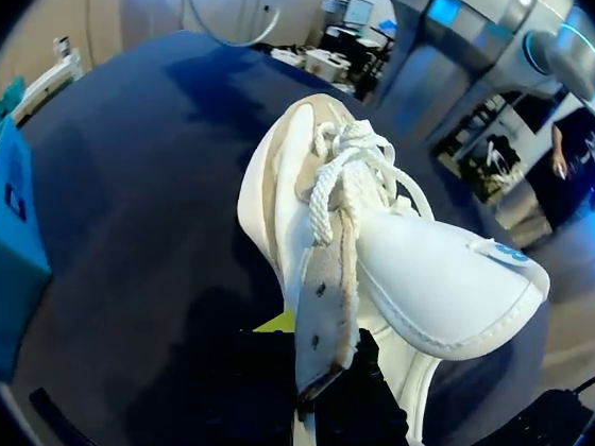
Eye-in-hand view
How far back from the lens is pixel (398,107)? Pixel (398,107) lies at roughly 64.8 centimetres from the camera.
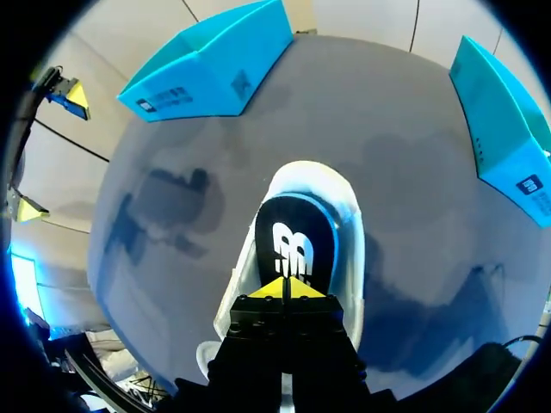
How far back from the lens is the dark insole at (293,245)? The dark insole at (293,245) lies at roughly 11.7 centimetres from the camera.
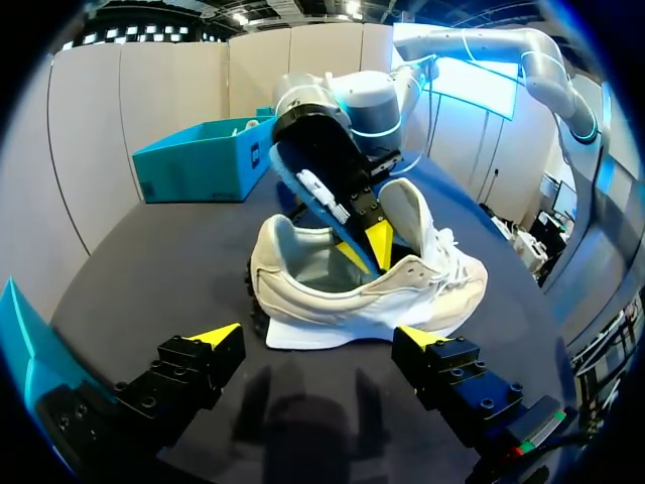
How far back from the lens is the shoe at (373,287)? The shoe at (373,287) lies at roughly 14.7 centimetres from the camera.
